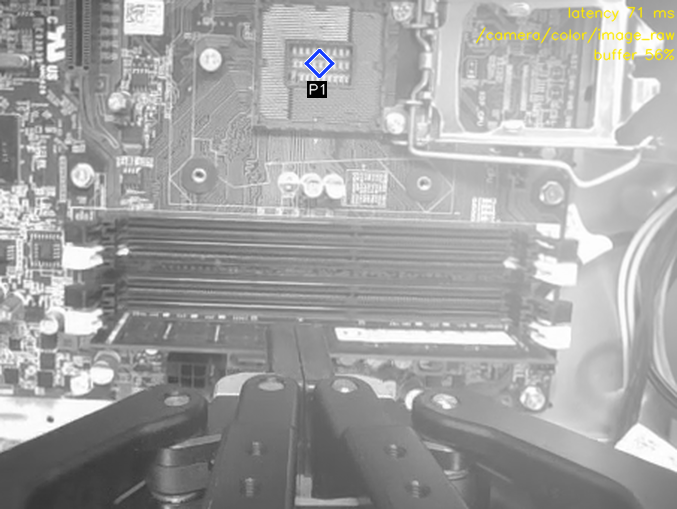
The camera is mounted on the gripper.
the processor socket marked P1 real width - 4.1 centimetres.
